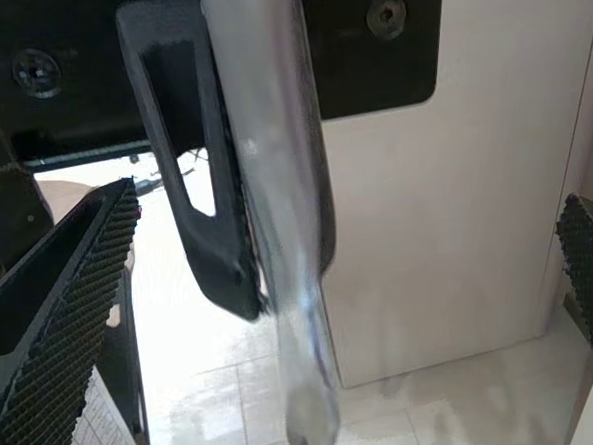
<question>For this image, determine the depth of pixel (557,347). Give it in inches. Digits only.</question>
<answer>39.4</answer>
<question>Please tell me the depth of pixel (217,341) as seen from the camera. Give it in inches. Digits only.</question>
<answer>47.1</answer>
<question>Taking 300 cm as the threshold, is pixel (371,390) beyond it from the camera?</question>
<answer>No.</answer>
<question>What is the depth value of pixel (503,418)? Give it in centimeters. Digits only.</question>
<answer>93.5</answer>
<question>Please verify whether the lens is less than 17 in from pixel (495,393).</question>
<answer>No.</answer>
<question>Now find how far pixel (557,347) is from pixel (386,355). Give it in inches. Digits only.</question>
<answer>12.4</answer>
